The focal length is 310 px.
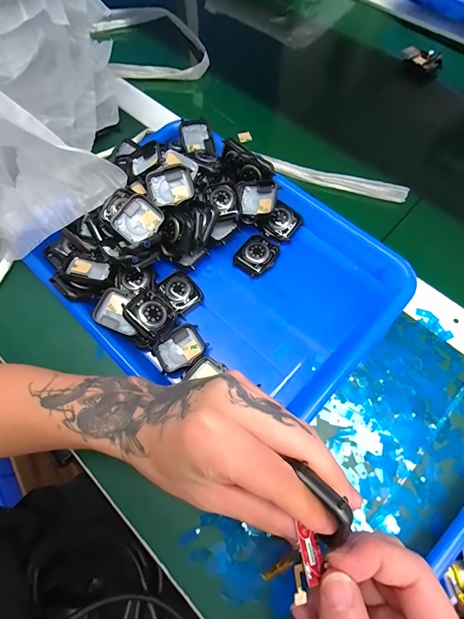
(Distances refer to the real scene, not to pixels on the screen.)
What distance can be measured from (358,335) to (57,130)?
1.248 feet

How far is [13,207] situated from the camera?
298mm

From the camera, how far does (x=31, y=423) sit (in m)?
0.212

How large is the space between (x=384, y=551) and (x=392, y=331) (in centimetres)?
19.2

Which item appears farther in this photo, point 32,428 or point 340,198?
point 340,198

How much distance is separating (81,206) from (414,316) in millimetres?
339

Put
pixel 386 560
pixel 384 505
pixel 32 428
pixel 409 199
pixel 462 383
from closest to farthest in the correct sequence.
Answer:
1. pixel 386 560
2. pixel 32 428
3. pixel 384 505
4. pixel 462 383
5. pixel 409 199

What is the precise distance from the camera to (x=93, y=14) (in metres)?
0.300

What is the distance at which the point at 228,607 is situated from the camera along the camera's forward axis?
0.229 m

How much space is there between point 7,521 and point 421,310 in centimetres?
44.5

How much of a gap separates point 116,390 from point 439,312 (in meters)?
0.298

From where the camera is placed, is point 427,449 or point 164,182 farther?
point 164,182

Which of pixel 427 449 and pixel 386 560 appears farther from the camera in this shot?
pixel 427 449

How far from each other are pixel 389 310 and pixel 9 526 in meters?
0.404

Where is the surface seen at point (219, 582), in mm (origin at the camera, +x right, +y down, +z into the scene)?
(-9, 204, 235)

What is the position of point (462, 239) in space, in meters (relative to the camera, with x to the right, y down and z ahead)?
(0.342, -0.104, 0.467)

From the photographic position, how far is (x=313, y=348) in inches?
11.60

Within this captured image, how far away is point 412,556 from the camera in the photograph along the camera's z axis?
0.497ft

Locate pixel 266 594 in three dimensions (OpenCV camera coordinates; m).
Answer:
(0.026, 0.210, 0.232)

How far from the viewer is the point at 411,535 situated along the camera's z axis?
0.787ft

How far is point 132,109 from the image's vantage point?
15.97 inches

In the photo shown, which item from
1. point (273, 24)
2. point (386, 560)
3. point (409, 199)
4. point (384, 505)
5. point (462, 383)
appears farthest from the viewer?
point (273, 24)

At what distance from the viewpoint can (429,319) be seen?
0.302 meters
